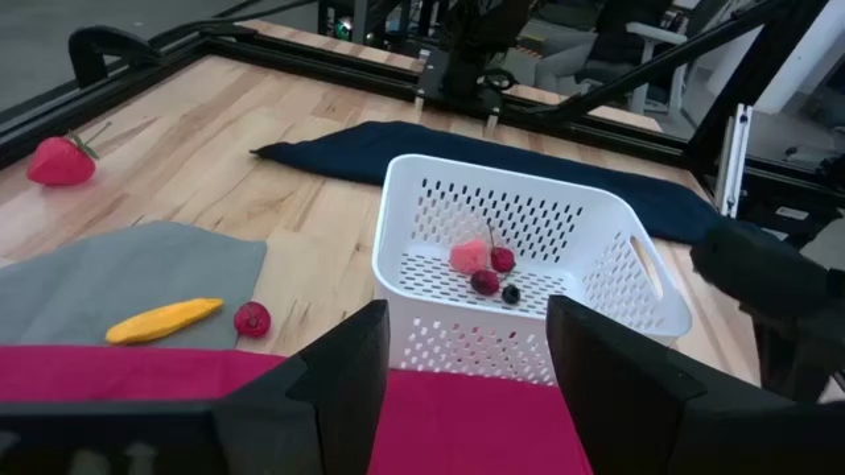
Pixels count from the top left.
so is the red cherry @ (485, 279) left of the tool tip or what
no
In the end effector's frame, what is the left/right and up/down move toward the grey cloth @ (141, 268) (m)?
left by 0.208m, down by 0.062m
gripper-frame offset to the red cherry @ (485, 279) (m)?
right by 0.037m, down by 0.094m, forward by 0.225m
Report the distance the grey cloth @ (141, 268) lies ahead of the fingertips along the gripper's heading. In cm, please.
17.2cm
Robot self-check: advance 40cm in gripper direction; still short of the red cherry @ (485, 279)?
no
